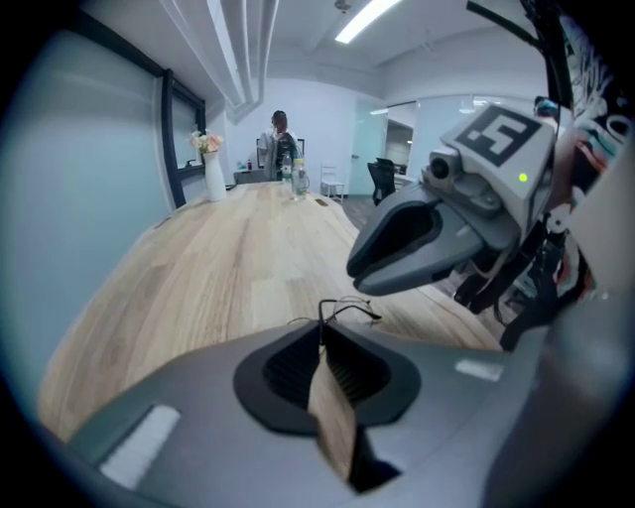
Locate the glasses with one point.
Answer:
(347, 311)

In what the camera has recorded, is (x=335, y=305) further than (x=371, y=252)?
Yes

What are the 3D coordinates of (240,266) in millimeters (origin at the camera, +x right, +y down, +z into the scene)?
(-147, 33, 263)

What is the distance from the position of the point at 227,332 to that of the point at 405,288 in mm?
201

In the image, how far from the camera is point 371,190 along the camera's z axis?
399.0 centimetres

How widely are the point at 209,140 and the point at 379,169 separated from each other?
2.145 m

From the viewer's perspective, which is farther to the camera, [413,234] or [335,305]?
[335,305]

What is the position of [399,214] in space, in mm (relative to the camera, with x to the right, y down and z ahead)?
(76, -32, 130)

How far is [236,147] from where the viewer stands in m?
2.595

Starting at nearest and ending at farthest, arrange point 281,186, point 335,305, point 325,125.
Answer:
point 335,305 → point 281,186 → point 325,125

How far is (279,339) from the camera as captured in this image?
7.6 cm

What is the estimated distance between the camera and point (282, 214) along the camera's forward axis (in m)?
0.498

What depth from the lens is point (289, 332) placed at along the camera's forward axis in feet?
0.285

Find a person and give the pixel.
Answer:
[279,138]

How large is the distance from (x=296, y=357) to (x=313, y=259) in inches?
8.67

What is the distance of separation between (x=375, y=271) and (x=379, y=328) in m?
0.105

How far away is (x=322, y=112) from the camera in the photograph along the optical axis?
8.866 ft

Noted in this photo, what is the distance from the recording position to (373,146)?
3366 millimetres

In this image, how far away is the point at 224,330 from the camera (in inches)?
6.15
